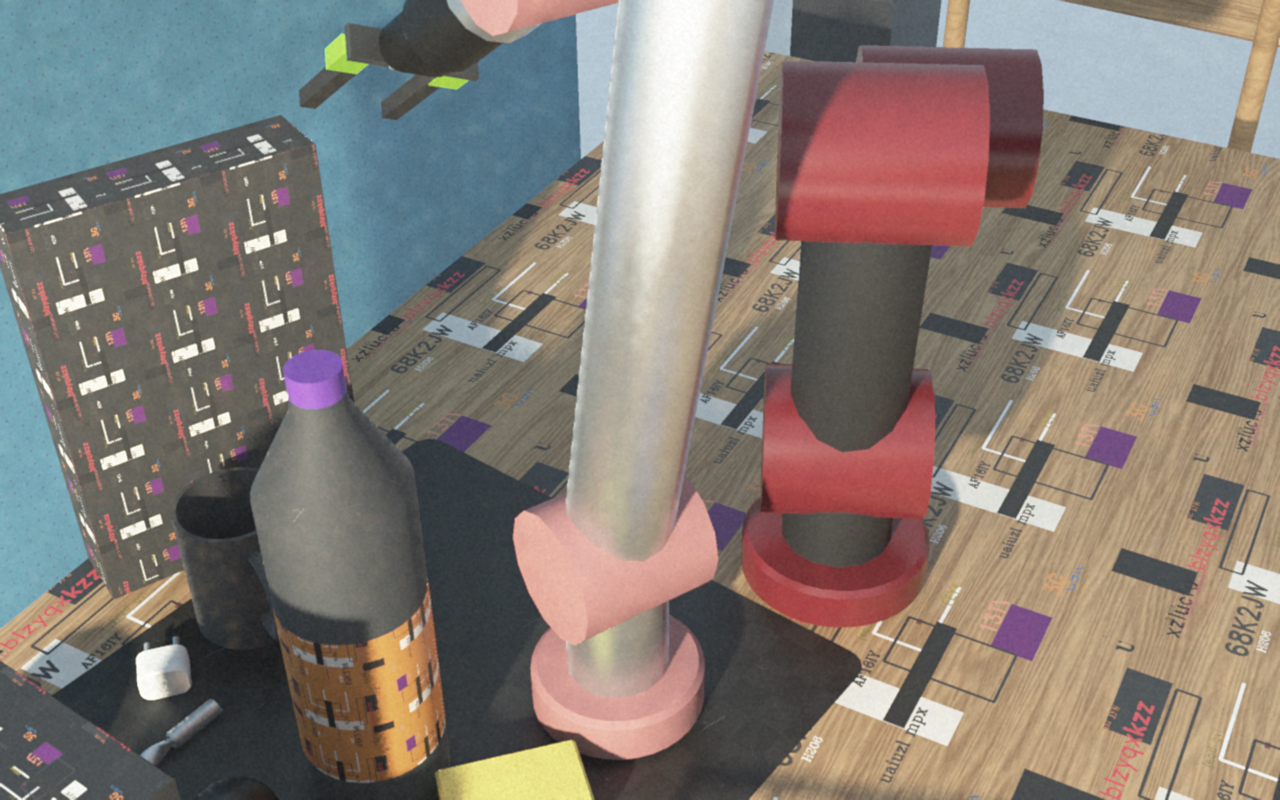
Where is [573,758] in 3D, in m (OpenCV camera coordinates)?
(-0.041, 0.219, 0.929)

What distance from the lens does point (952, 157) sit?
0.807m

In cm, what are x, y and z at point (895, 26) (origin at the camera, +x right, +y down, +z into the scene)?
(36.4, -53.2, 216.1)

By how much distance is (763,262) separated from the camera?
144.8 centimetres

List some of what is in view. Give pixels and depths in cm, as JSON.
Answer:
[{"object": "mug", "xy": [225, 563], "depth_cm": 99.6}, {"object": "bottle", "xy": [350, 593], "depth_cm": 81.1}]

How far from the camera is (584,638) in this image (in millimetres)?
892

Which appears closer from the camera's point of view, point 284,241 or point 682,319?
point 682,319

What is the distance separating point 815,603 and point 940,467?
0.213m

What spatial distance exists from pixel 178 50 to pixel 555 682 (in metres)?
0.726

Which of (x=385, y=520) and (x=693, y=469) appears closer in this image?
(x=385, y=520)

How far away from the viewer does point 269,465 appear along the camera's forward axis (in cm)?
79.6

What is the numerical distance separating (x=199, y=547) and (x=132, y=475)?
9.0cm

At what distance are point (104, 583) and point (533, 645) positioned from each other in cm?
31.9

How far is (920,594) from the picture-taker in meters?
1.082

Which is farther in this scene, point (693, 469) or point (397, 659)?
point (693, 469)

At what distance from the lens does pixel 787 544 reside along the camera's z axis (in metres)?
1.073

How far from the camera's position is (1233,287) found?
1405 mm

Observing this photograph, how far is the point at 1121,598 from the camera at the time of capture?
3.533 feet
